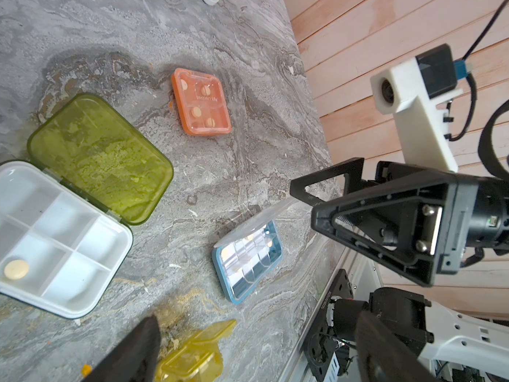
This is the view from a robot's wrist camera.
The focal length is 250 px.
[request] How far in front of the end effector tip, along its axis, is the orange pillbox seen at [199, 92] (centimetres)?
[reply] 22.8
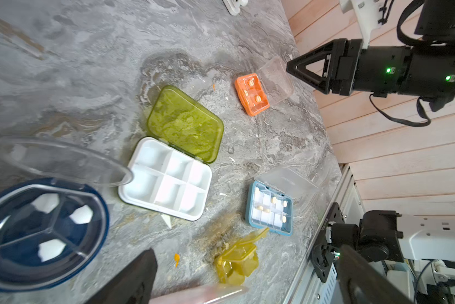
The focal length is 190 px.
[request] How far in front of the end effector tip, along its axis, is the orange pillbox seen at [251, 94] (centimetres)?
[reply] 28.7
